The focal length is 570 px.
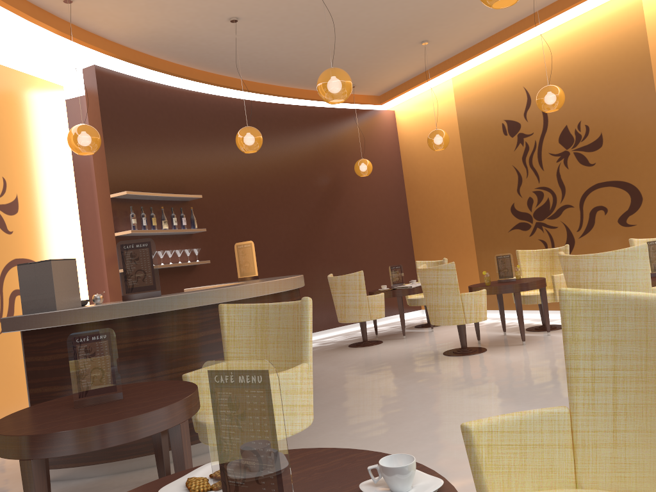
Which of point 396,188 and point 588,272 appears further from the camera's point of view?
point 396,188

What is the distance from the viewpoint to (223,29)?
654 centimetres

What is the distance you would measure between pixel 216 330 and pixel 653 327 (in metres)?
2.99

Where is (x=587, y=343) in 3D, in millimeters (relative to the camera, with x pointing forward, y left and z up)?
(1622, -740, -277)

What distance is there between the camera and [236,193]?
8.30 metres

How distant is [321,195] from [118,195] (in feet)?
12.3

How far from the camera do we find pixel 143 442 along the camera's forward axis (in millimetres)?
3692

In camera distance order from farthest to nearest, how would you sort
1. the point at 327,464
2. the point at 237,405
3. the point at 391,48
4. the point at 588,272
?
1. the point at 391,48
2. the point at 588,272
3. the point at 327,464
4. the point at 237,405

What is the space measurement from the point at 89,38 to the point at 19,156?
1.52m

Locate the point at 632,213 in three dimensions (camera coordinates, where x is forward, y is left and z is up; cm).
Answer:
(688, -369, 40)

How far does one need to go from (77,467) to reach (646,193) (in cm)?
652

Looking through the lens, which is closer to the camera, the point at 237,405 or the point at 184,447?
the point at 237,405

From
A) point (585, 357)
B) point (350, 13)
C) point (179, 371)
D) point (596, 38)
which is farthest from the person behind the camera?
point (596, 38)

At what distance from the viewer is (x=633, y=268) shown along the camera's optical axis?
4.24 meters

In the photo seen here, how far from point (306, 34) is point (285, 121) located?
225 centimetres

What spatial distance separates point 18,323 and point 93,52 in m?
3.92

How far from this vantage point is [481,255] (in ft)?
29.6

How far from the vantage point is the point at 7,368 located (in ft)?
19.0

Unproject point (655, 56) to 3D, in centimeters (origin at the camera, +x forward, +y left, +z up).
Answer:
(648, -373, 217)

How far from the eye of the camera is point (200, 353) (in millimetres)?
3879

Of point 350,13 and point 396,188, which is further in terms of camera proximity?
point 396,188

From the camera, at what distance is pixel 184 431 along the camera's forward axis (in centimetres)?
243

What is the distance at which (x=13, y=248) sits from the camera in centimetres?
607
